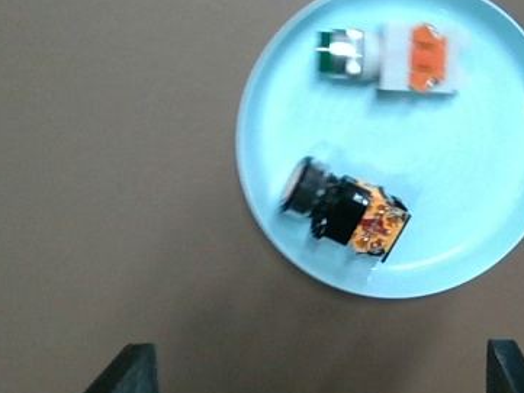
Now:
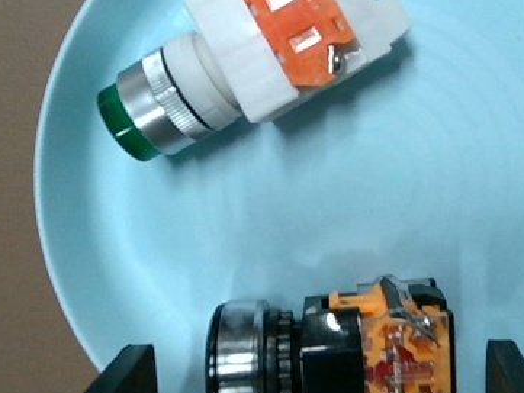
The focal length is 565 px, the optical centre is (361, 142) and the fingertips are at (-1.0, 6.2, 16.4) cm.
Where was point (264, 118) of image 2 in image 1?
[385, 89]
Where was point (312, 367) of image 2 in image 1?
[341, 206]
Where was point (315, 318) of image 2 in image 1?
[350, 186]
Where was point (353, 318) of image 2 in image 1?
[367, 194]
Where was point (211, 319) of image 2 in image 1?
[301, 161]
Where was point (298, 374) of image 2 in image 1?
[332, 205]
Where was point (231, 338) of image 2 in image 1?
[313, 174]
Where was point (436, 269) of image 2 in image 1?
[406, 195]
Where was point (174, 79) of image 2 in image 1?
[361, 49]
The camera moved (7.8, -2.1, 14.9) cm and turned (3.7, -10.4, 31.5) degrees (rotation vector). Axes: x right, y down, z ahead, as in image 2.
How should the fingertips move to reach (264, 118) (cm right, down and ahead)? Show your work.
Same point in image 1: (385, 89)
Lens distortion: small
Corrected for the turn = (385, 89) rotated by (-3.7, 10.4, -31.5) degrees = (462, 91)
Shift in x = 462 - 264 = 198 px
Pixels from centre = 462 - 361 = 101 px
Depth = (focal length · move right - pixels from centre · move ahead) / shift = (565 · 7.8 - 101 · 14.9) / 198 = (4407 - 1504.9) / 198 = 2902.1 / 198 = 14.7 cm
Right of the camera = (x - centre x) · depth / focal length = (264 - 361) · 14.7 / 565 = -2.5 cm
Down from the camera = (y - centre y) · depth / focal length = (118 - 142) · 14.7 / 565 = -0.6 cm
From the fingertips = (right, down, depth) - fingertips = (-2.5, -0.6, 14.7) - (-1.0, 6.2, 16.4) = (-1.5, -6.8, -1.7) cm
Between the fingers? no
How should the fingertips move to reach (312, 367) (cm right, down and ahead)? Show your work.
Same point in image 1: (341, 206)
Lens distortion: small
Corrected for the turn = (341, 206) rotated by (-3.7, 10.4, -31.5) degrees = (487, 216)
Shift in x = 487 - 312 = 175 px
Pixels from centre = 487 - 361 = 126 px
Depth = (focal length · move right - pixels from centre · move ahead) / shift = (565 · 7.8 - 126 · 14.9) / 175 = (4407 - 1877.4) / 175 = 2529.6 / 175 = 14.5 cm
Right of the camera = (x - centre x) · depth / focal length = (312 - 361) · 14.5 / 565 = -1.3 cm
Down from the camera = (y - centre y) · depth / focal length = (367 - 142) · 14.5 / 565 = 5.8 cm
From the fingertips = (right, down, depth) - fingertips = (-1.3, 5.8, 14.5) - (-1.0, 6.2, 16.4) = (-0.3, -0.4, -1.9) cm
Between the fingers? yes
